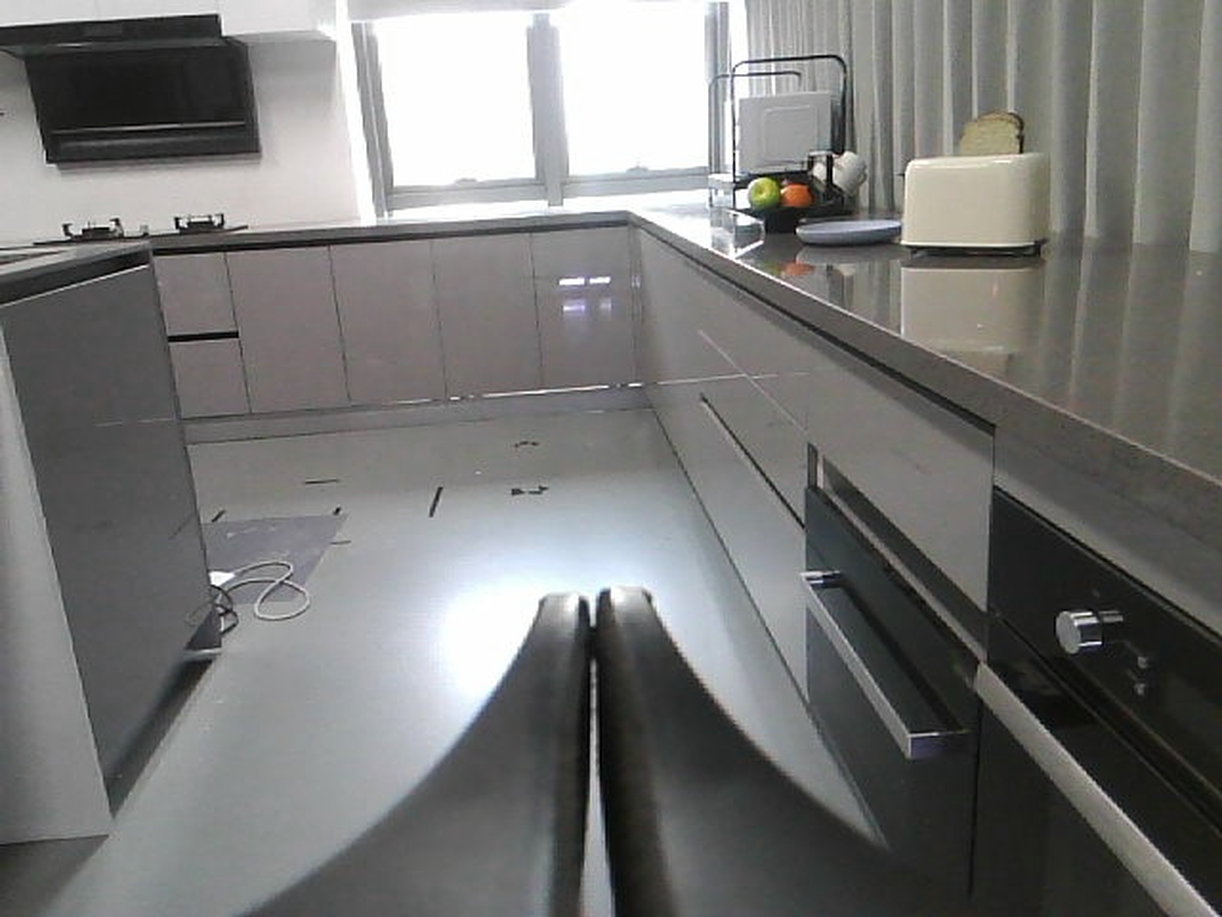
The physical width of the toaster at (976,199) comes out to 14.6 cm.
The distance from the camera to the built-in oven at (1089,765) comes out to 70.5 cm.
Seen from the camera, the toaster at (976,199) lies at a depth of 154.7 cm.
